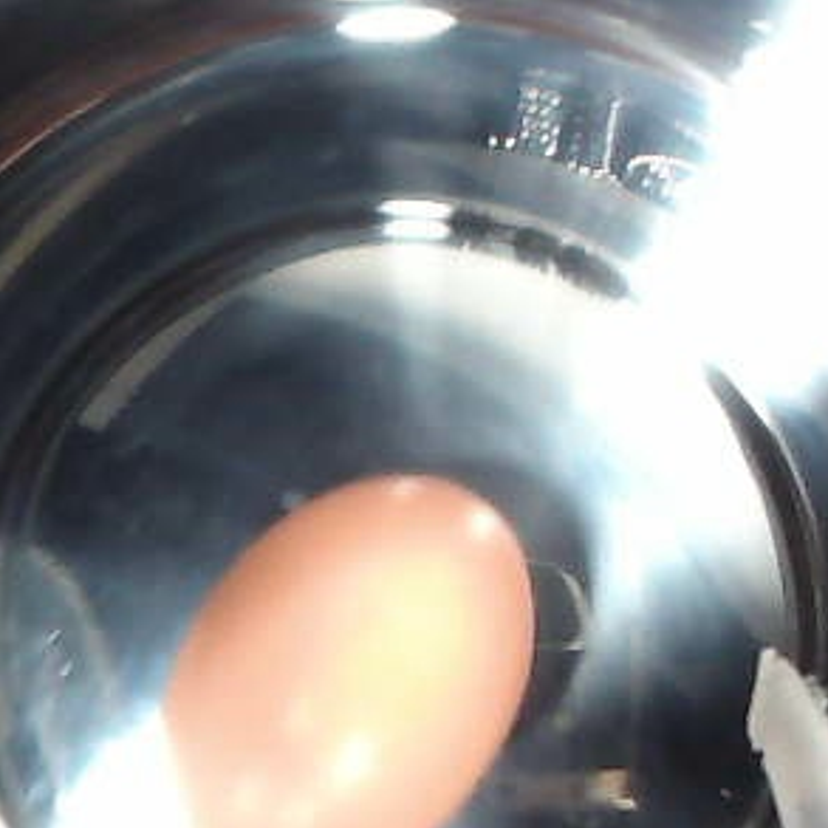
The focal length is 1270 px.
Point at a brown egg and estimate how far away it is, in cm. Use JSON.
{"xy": [349, 682], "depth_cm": 15.4}
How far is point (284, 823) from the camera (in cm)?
15.7
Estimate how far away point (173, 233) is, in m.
0.209
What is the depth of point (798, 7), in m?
0.144
